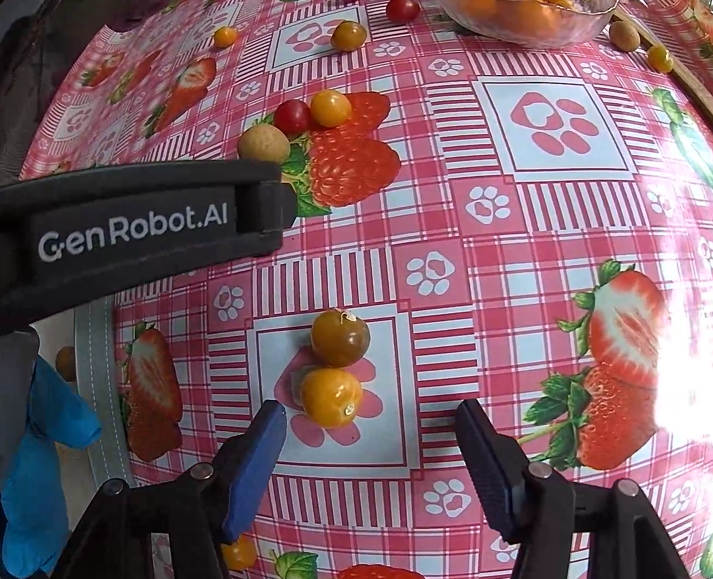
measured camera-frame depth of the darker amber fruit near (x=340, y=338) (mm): 118
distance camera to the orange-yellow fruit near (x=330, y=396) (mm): 114
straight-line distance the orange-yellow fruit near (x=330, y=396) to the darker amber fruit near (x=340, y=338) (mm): 22
